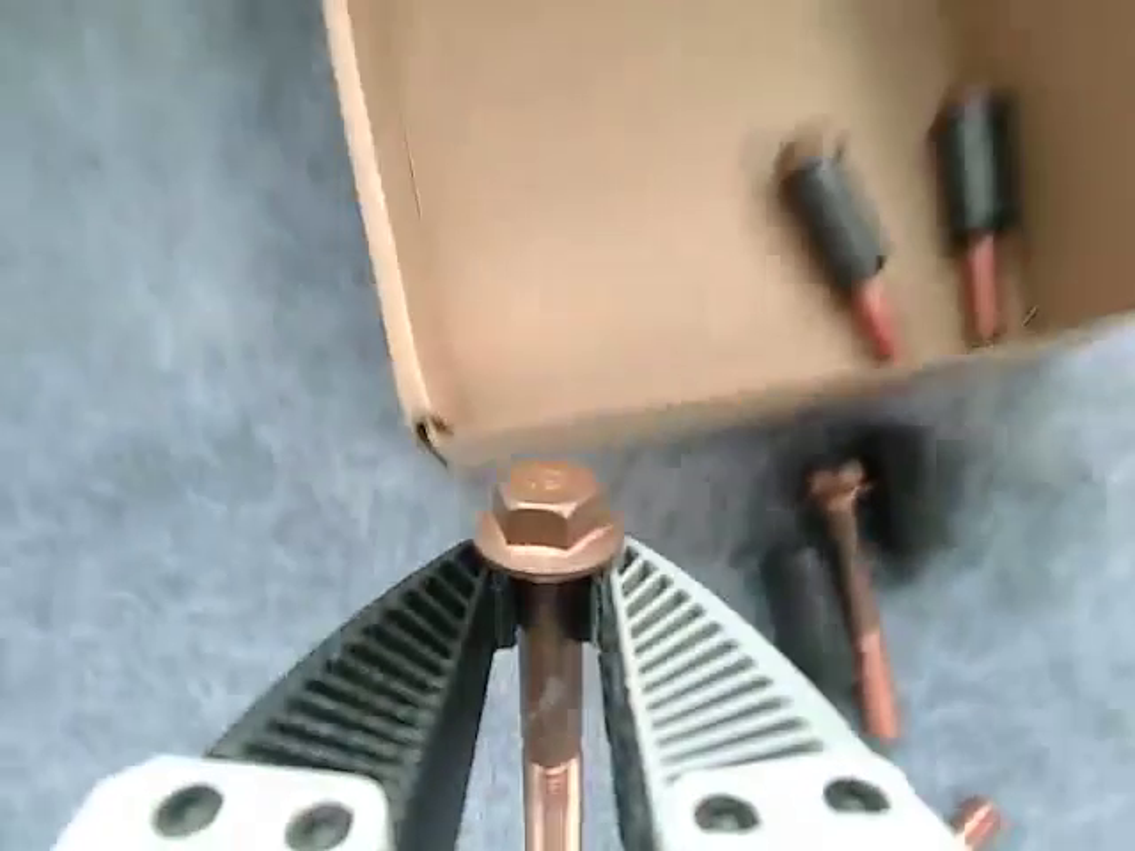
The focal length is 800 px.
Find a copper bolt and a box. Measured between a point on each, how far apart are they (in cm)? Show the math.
Copper bolt: pixel (837, 488), depth: about 21.1 cm
Box: pixel (596, 275), depth: about 23.1 cm
Difference in the image plane: about 8.7 cm
Depth difference = 23.1 - 21.1 = 2.0 cm
Distance = sqrt(difference in the image plane^2 + depth difference^2) = sqrt(8.7^2 + 2.0^2) = 8.9 cm
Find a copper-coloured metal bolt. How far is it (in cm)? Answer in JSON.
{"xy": [976, 823], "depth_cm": 20.2}
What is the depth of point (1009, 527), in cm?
21.8
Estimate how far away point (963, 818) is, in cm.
20.3
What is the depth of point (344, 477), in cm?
22.3
